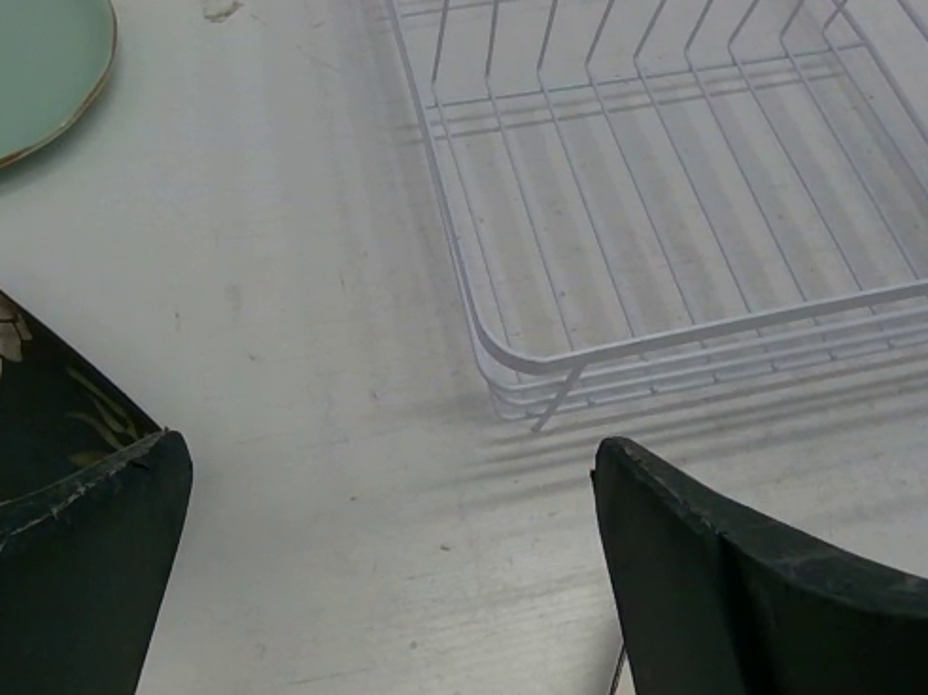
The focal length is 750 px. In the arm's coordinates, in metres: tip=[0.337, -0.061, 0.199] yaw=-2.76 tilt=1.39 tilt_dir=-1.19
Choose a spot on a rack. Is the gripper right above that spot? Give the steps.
Rack: at (704, 121)
Where the gripper would land: (402, 624)
Offset right in the picture: about 0.174 m
Offset up in the picture: about 0.287 m
Picture right, in the arm's axes = (cos(yaw), sin(yaw)) = (cos(-2.76), sin(-2.76)) = (-0.928, -0.372)
Picture up, in the arm's axes = (-sin(yaw), cos(yaw)) = (0.372, -0.928)
Move = offset right * picture right + offset up * picture up = 0.174 * (-0.928, -0.372) + 0.287 * (0.372, -0.928) = (-0.055, -0.331) m
New position = tip + move = (0.337, -0.061) + (-0.055, -0.331) = (0.282, -0.392) m
Distance to move = sqrt((-0.055)^2 + (-0.331)^2) = 0.336 m
Lined up (within 0.02 m)? 0.336 >= 0.02, so no
